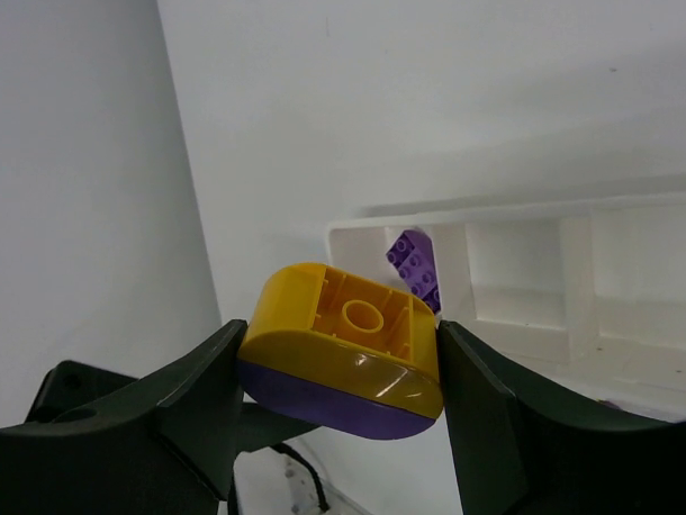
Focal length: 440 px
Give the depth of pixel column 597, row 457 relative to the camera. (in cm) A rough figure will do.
Pixel column 597, row 457 sits about 5 cm away.
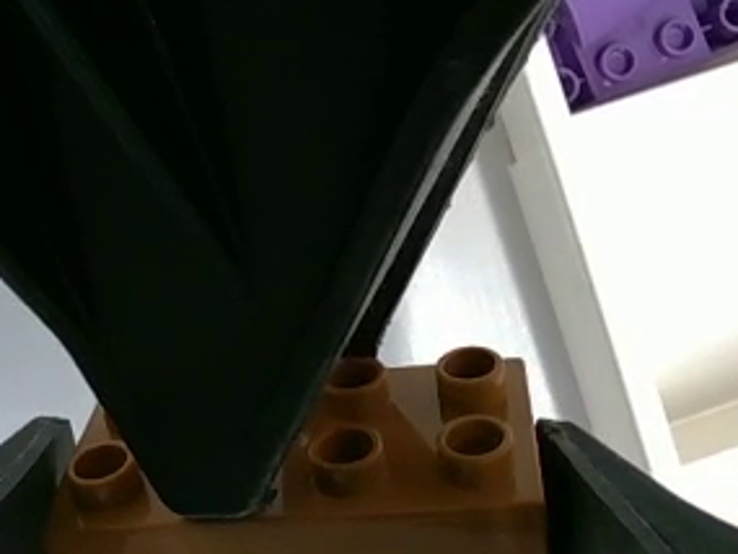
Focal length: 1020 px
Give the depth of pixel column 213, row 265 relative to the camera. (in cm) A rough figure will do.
Pixel column 213, row 265 sits about 10 cm away.
